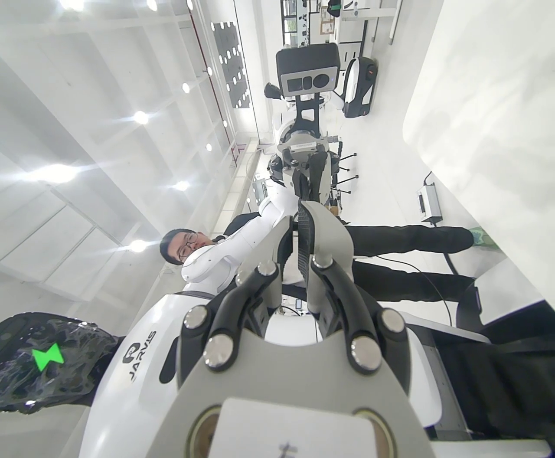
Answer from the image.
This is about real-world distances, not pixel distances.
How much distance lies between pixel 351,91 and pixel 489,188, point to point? They're about 2687 millimetres apart.
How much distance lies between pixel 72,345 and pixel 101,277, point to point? They're about 3741 millimetres apart.
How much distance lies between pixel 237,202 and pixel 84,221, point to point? They're about 3055 millimetres apart.
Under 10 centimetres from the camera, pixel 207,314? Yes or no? yes
